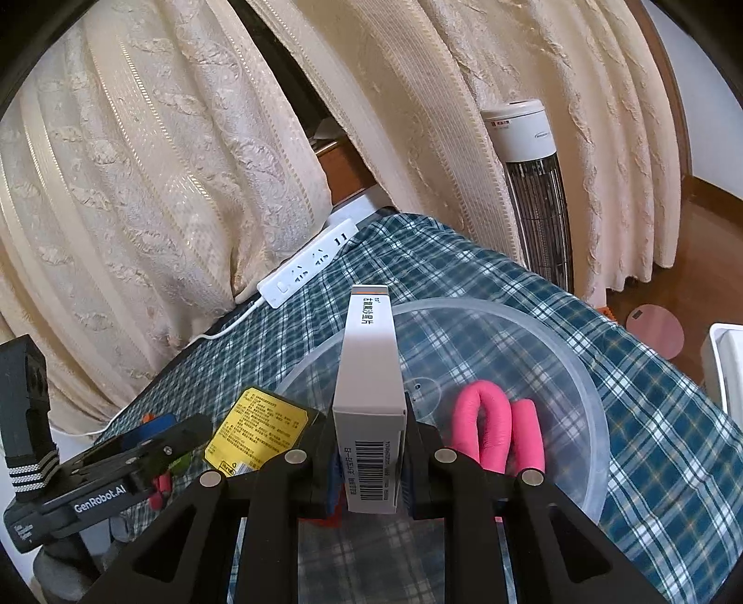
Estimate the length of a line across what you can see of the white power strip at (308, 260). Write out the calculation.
Actual span ≈ 18.8 cm
Edge pixels: (264, 298), (353, 222)
Span in pixels = sqrt((353 - 264)^2 + (298 - 222)^2) = 117 px
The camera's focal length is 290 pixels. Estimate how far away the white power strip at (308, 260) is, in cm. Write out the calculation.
Depth = focal length * actual span / span in pixels = 290 * 18.8 / 117 = 46.6 cm
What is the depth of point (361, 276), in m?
0.365
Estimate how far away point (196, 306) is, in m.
0.480
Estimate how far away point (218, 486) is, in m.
0.062
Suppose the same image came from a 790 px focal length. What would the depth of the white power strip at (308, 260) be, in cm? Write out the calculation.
Depth = focal length * actual span / span in pixels = 790 * 18.8 / 117 = 126.9 cm
